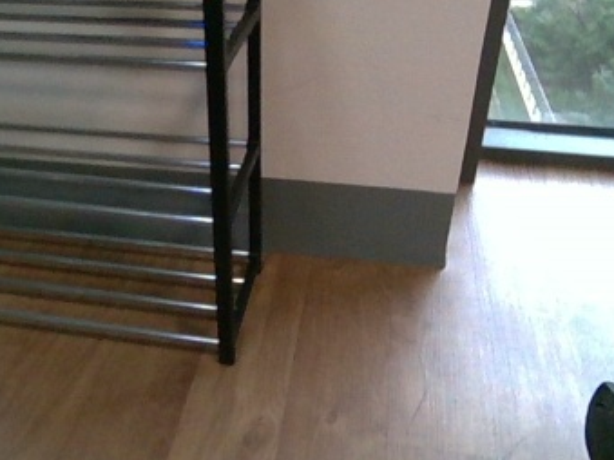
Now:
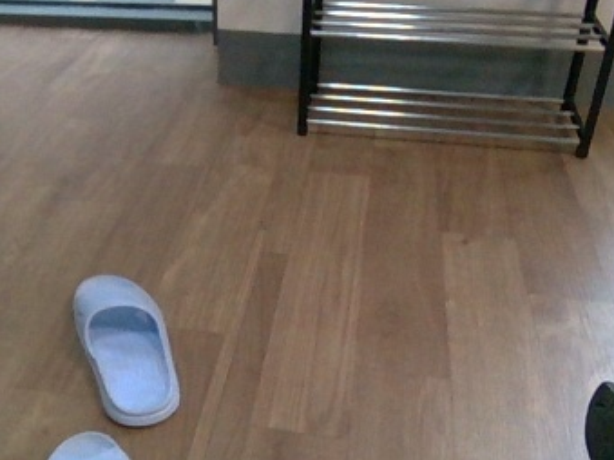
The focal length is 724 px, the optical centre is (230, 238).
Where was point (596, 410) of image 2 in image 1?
on the gripper
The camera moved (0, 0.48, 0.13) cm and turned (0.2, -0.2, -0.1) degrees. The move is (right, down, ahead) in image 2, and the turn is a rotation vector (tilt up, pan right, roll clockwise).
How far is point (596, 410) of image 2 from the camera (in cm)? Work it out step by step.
Same point in image 1: it moves with the camera, so can't triangulate
Estimated depth ≈ 9.6 cm
